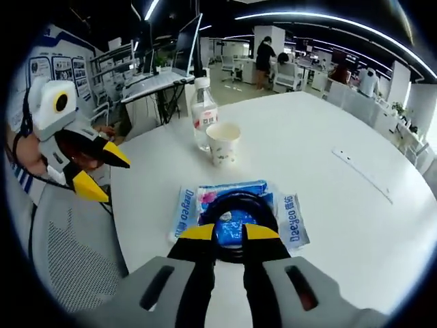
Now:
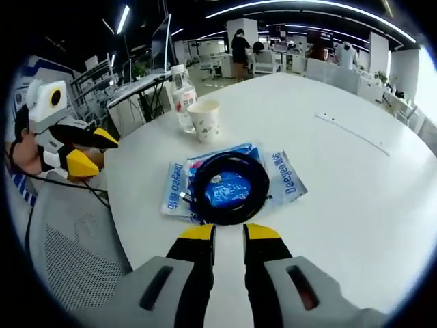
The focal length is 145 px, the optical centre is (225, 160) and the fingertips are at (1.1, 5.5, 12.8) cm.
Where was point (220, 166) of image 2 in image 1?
[232, 203]
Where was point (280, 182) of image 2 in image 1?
[287, 229]
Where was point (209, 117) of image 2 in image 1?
[228, 146]
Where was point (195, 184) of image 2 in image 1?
[205, 219]
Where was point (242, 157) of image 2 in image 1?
[254, 199]
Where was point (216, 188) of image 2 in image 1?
[225, 225]
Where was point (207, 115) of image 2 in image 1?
[226, 143]
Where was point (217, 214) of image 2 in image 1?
[223, 252]
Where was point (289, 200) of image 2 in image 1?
[291, 248]
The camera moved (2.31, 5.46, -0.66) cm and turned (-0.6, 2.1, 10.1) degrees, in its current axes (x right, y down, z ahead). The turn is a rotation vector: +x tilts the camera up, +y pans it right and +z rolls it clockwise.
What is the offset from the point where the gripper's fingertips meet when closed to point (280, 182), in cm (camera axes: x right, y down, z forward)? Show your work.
In image 1: (287, 229)
Lens distortion: too large to triangulate
Depth ≈ 20.6 cm
Right of the camera ≈ 8.3 cm
Down from the camera ≈ 3.4 cm
From the fingertips = (right, down, depth) − fingertips = (8.3, 3.4, 20.6) − (1.1, 5.5, 12.8) = (7.2, -2.1, 7.8) cm
Between the fingers? no
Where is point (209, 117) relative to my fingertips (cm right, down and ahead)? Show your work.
In image 1: (228, 146)
Lens distortion: small
Without the rotation = (228, 146) rotated by (0.6, -2.1, -10.1) degrees = (220, 145)
Parallax in y = 145 − 117 = 28 px
Pixels from centre = 145 − 160 = -15 px
Depth = (focal length × move down − pixels from centre × move ahead) / parallax = (145 × 5.46 − (-15) × (-0.66)) / 28 = (791.7 − 9.9) / 28 = 781.8 / 28 = 27.9 cm
Right of the camera ≈ -3.2 cm
Down from the camera ≈ -8.4 cm
From the fingertips = (right, down, depth) − fingertips = (-3.2, -8.4, 27.9) − (1.1, 5.5, 12.8) = (-4.3, -13.9, 15.1) cm
Between the fingers? no
